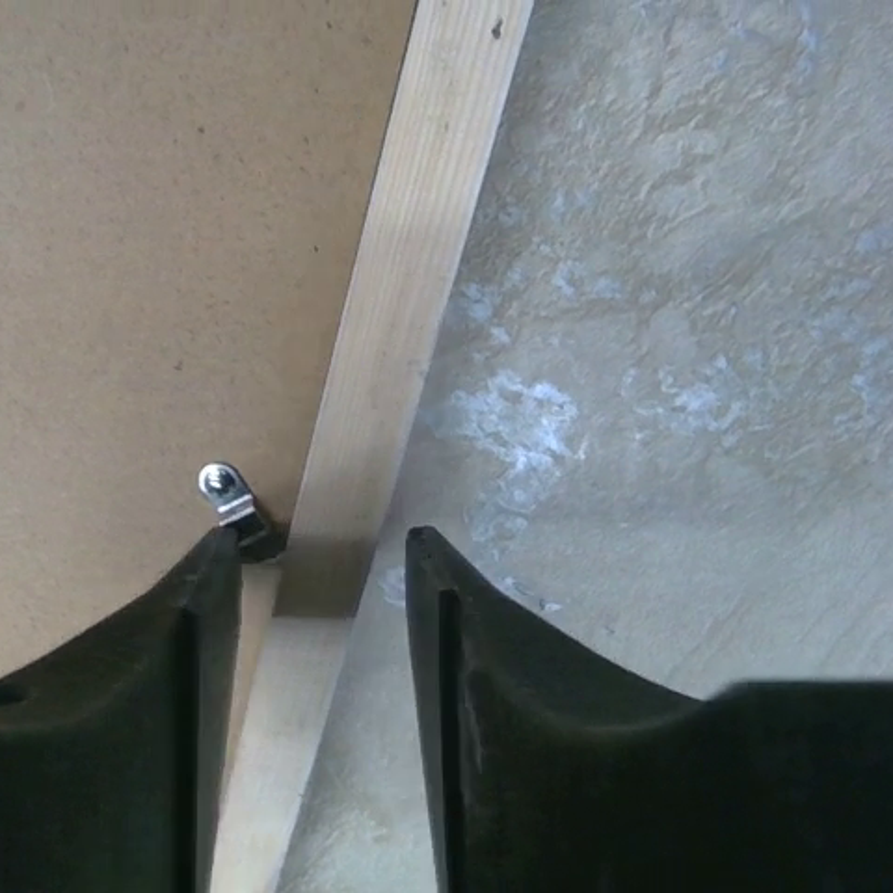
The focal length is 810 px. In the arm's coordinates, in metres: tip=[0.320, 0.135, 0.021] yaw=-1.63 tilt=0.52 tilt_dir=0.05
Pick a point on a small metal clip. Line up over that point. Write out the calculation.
Small metal clip: at (220, 482)
Spot straight below the gripper: (322, 542)
Gap right in the image: about -0.020 m
Gap up in the image: about 0.008 m
Image right, in the arm's axes = (cos(yaw), sin(yaw)) = (cos(-1.63), sin(-1.63)) = (-0.059, -0.998)
Image up, in the arm's axes = (-sin(yaw), cos(yaw)) = (0.998, -0.059)
Move = gap right * image right + gap up * image up = -0.020 * (-0.059, -0.998) + 0.008 * (0.998, -0.059) = (0.009, 0.019) m
New position = tip + move = (0.320, 0.135) + (0.009, 0.019) = (0.329, 0.154) m
Length of the move = sqrt(0.009^2 + 0.019^2) = 0.021 m
Lined up to begin with (within 0.02 m)? 0.021 >= 0.02, so no
